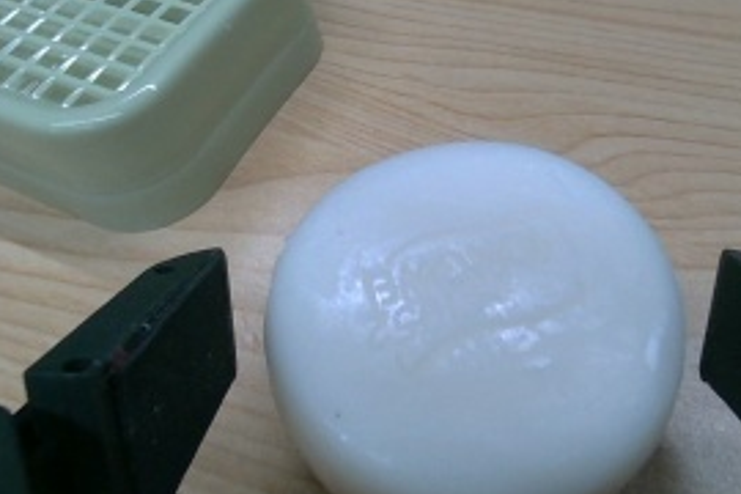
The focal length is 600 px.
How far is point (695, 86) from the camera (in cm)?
15.7
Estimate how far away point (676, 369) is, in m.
0.084
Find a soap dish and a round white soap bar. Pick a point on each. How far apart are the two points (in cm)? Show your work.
Soap dish: pixel (83, 61), depth ≈ 15.2 cm
Round white soap bar: pixel (473, 314), depth ≈ 8.7 cm
Gap across the image ≈ 11.1 cm
Depth gap = 15.2 − 8.7 = 6.5 cm
Total distance = √(gap across the image² + depth gap²) = √(11.1² + 6.5²) = 12.9 cm
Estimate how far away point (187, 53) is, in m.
0.126
